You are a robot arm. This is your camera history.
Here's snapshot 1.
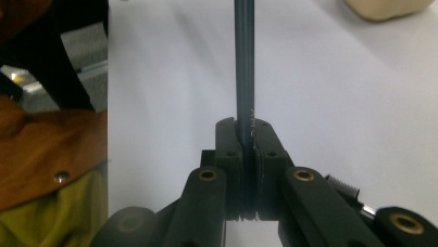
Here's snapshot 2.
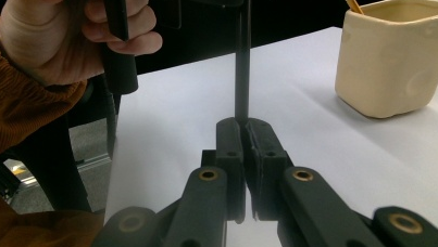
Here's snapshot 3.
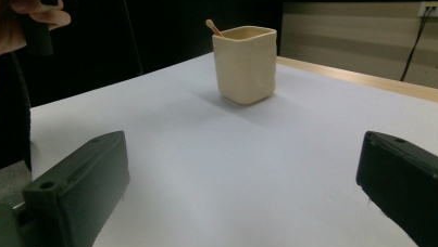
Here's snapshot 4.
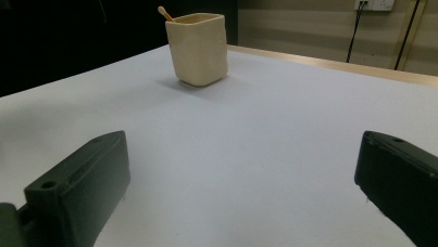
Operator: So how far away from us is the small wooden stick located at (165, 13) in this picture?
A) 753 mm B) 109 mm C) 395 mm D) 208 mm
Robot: C
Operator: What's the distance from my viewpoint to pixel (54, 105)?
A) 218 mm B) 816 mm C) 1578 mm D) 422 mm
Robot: D
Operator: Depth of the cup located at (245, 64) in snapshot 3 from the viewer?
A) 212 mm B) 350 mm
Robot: B
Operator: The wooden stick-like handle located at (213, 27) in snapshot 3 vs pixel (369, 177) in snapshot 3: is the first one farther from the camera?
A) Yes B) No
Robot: A
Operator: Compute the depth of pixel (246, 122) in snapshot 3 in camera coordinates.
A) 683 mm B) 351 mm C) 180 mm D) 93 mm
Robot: B
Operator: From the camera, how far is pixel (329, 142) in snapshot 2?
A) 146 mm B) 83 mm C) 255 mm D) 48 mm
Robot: C
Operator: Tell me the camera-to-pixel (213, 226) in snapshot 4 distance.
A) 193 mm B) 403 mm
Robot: A
